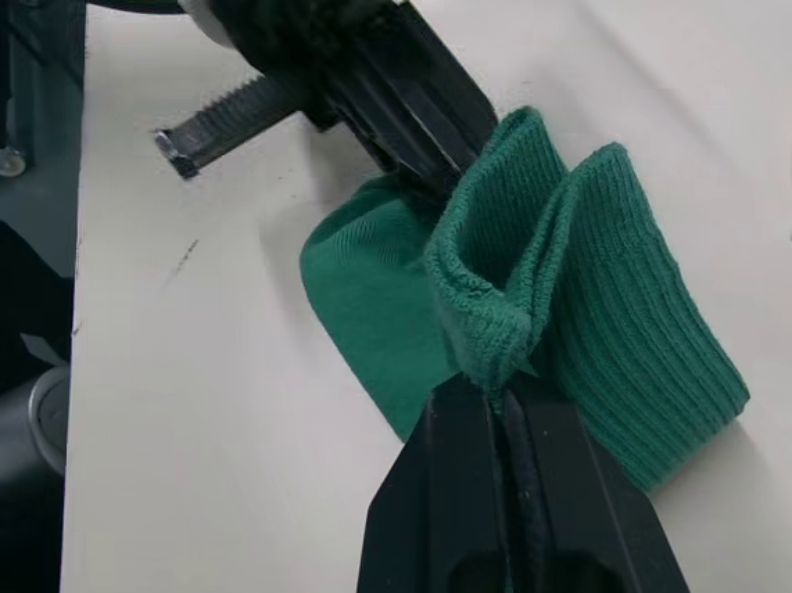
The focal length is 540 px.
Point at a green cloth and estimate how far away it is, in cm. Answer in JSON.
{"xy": [544, 270], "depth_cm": 9.9}
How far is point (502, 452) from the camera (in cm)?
7.6
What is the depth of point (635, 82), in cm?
20.0
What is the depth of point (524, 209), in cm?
11.6
